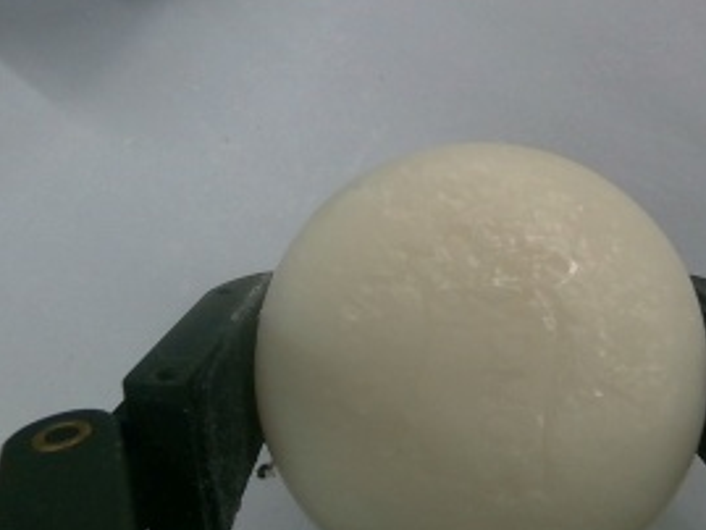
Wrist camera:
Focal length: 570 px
> Where in the image can you see the ball?
(478, 366)
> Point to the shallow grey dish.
no shallow grey dish visible
